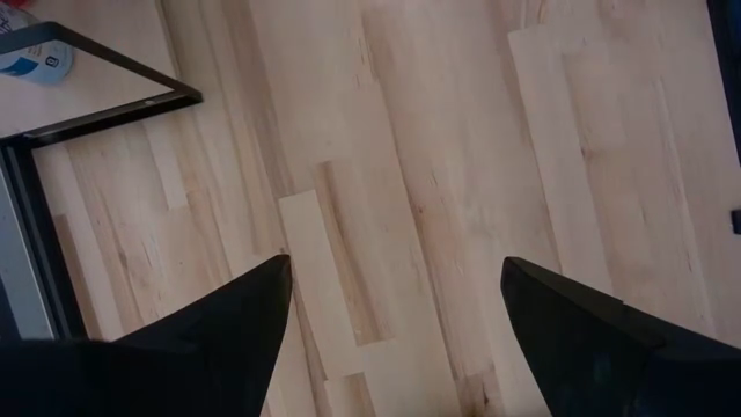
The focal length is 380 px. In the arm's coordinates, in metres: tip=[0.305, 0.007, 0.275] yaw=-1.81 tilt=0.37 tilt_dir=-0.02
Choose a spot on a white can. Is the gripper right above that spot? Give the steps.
White can: at (39, 64)
Spot straight below the gripper: (407, 232)
Error right in the image ≈ -0.317 m
Error up in the image ≈ 0.150 m
Image right, in the arm's axes = (cos(yaw), sin(yaw)) = (cos(-1.81), sin(-1.81)) = (-0.237, -0.972)
Image up, in the arm's axes = (-sin(yaw), cos(yaw)) = (0.972, -0.237)
Move = error right × image right + error up × image up = -0.317 × (-0.237, -0.972) + 0.150 × (0.972, -0.237) = (0.221, 0.273) m
New position = tip + move = (0.305, 0.007) + (0.221, 0.273) = (0.526, 0.280) m
Distance to move = √(0.221² + 0.273²) = 0.351 m
Lined up (within 0.02 m)? 0.351 ≥ 0.02, so no
